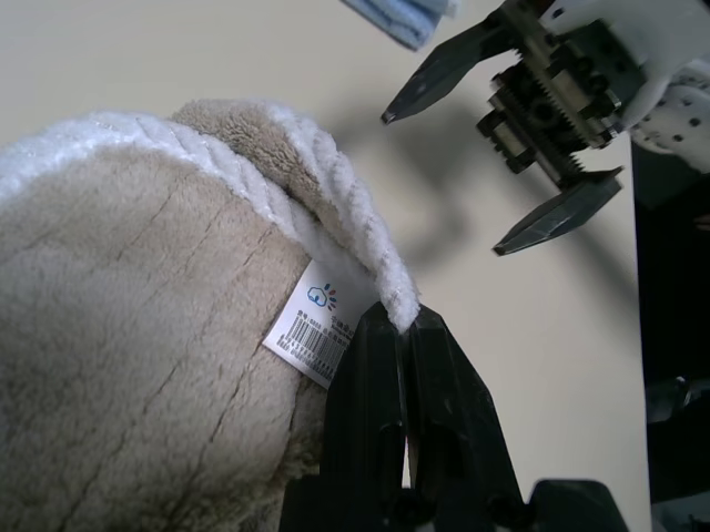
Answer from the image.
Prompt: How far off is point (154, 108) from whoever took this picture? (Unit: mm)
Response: It's 211 mm away.

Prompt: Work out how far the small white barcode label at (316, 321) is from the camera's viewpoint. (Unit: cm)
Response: Around 12.3 cm.

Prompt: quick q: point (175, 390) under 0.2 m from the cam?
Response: Yes

